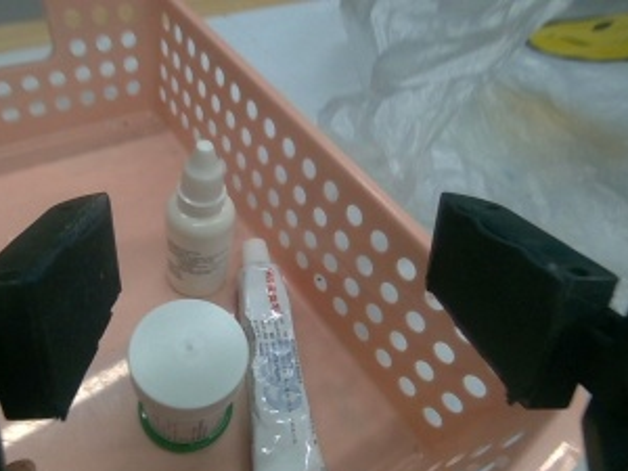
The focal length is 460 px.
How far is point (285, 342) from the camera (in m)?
0.20
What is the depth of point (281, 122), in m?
0.20
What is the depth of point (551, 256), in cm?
7.8
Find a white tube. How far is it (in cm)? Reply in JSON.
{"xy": [289, 465], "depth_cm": 17.5}
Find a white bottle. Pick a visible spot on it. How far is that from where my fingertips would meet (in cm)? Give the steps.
Where the fingertips would meet: at (271, 232), depth ≈ 10.8 cm
White bottle: at (199, 204), depth ≈ 18.2 cm
Ahead = object depth - fingertip depth = 18.2 - 10.8 = 7.4 cm
Right of the fingertips ≈ -2.5 cm
Down from the fingertips ≈ -1.5 cm
Total distance = sqrt(ahead^2 + right^2 + down^2) = sqrt(7.4^2 + (-2.5)^2 + (-1.5)^2) = 8.0 cm
